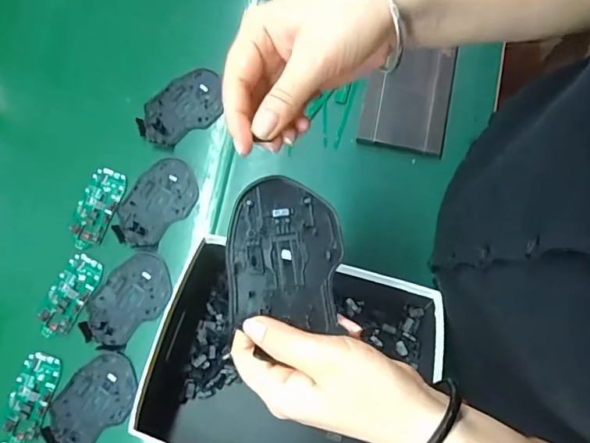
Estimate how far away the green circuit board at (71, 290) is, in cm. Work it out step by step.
Opposite edges: (93, 258), (44, 336)
Physical size ≈ 10.6 cm
Size in the image = √((93 - 44)² + (336 - 258)²) = 92 px
Focal length ≈ 480 px
Distance from the camera = focal length × physical size / size in the image = 480 × 10.6 / 92 = 55.3 cm
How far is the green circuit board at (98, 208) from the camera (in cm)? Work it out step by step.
Opposite edges: (113, 170), (76, 248)
Physical size ≈ 10.4 cm
Size in the image = √((113 - 76)² + (248 - 170)²) = 86 px
Distance from the camera = focal length × physical size / size in the image = 480 × 10.4 / 86 = 58.0 cm
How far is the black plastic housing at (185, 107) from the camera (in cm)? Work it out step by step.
Opposite edges: (139, 133), (221, 86)
Physical size ≈ 11.6 cm
Size in the image = √((221 - 139)² + (133 - 86)²) = 95 px
Distance from the camera = focal length × physical size / size in the image = 480 × 11.6 / 95 = 58.6 cm
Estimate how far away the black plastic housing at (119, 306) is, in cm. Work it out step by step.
Opposite edges: (85, 339), (166, 265)
Physical size ≈ 12.7 cm
Size in the image = √((166 - 85)² + (339 - 265)²) = 110 px
Distance from the camera = focal length × physical size / size in the image = 480 × 12.7 / 110 = 55.4 cm
